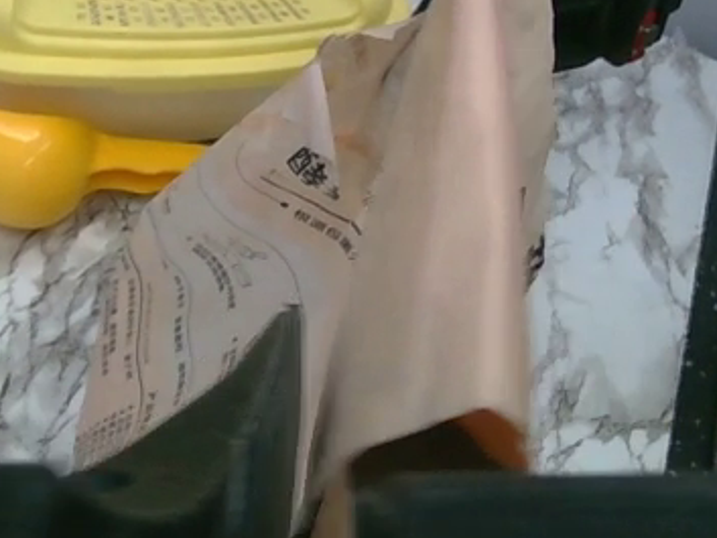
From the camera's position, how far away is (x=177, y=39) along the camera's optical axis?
383 millimetres

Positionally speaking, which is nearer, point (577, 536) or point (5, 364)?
point (577, 536)

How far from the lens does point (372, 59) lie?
7.65 inches

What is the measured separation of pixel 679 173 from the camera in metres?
0.587

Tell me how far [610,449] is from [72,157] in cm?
31.0

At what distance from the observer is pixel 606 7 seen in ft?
0.862

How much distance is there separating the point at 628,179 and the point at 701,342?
5.31 inches

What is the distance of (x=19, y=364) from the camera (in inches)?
14.05

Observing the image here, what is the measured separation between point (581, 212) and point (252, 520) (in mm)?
472

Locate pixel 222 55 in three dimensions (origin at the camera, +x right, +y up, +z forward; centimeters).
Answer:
(-6.8, 10.7, 39.3)

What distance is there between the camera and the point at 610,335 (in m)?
0.470

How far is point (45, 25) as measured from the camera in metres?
0.357

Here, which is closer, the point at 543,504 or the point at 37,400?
the point at 543,504

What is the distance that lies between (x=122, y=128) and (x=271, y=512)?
13.10 inches

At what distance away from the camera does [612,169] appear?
0.568 metres

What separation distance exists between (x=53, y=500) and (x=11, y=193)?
1.178ft

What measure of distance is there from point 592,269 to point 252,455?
0.439 metres

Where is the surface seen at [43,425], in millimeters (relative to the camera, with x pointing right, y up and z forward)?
(-136, -67, 344)

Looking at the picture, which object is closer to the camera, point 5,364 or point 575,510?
point 575,510

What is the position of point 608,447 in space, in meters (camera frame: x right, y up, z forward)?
(0.131, -0.094, 0.421)

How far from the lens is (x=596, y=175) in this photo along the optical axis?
0.559 metres
